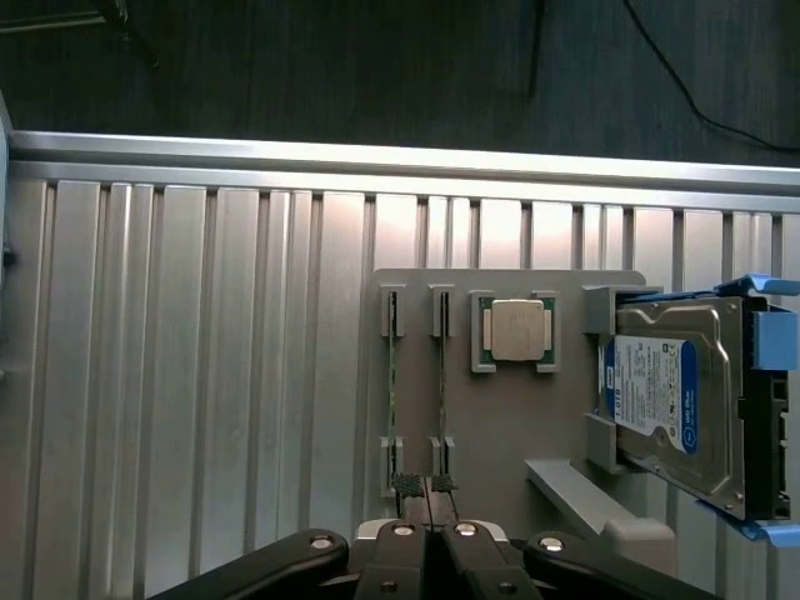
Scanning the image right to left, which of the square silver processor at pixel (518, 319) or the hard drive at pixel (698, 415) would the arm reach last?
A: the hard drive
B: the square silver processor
B
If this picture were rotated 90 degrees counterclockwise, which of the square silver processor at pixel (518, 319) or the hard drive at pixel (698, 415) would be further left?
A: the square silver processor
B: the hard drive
A
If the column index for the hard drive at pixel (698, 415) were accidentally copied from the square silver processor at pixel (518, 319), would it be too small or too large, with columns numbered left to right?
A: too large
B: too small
B
